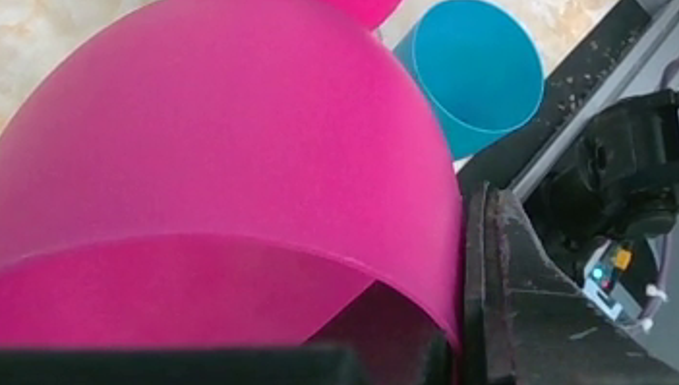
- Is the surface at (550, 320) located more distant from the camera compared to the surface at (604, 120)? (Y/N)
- N
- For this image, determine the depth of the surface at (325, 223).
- 8.7 cm
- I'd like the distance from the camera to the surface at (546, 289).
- 9.8 cm
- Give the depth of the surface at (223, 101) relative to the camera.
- 9.9 cm
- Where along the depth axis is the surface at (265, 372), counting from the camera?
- 3.6 cm
